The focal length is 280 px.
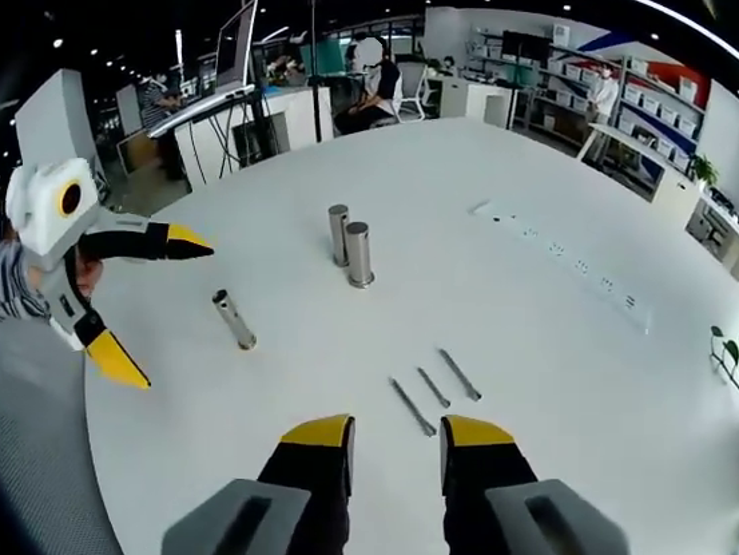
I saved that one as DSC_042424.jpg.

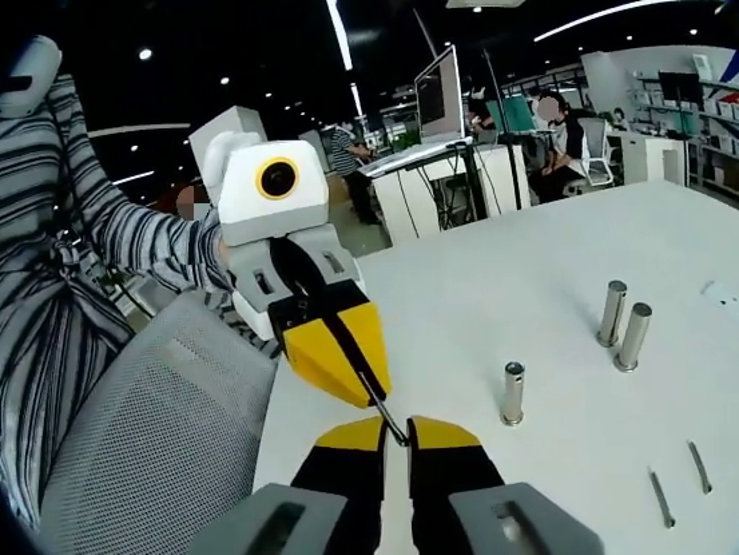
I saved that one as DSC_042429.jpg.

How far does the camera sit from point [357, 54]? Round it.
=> approx. 336 cm
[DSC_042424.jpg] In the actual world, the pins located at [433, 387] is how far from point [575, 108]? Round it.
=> approx. 544 cm
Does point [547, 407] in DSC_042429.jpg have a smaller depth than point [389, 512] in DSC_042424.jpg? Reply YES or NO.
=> NO
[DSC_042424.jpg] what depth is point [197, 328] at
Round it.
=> approx. 25 cm
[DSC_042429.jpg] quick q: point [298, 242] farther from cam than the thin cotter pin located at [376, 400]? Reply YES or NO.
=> YES
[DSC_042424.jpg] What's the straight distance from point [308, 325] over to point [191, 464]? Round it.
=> approx. 16 cm
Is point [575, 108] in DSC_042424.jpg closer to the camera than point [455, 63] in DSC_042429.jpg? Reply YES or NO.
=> NO
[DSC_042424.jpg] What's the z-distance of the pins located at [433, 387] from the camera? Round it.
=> approx. 20 cm
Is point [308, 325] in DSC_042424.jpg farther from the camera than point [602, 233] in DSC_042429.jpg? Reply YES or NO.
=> NO
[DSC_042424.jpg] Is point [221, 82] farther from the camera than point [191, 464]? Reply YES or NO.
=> YES
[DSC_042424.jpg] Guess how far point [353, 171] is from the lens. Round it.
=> approx. 49 cm
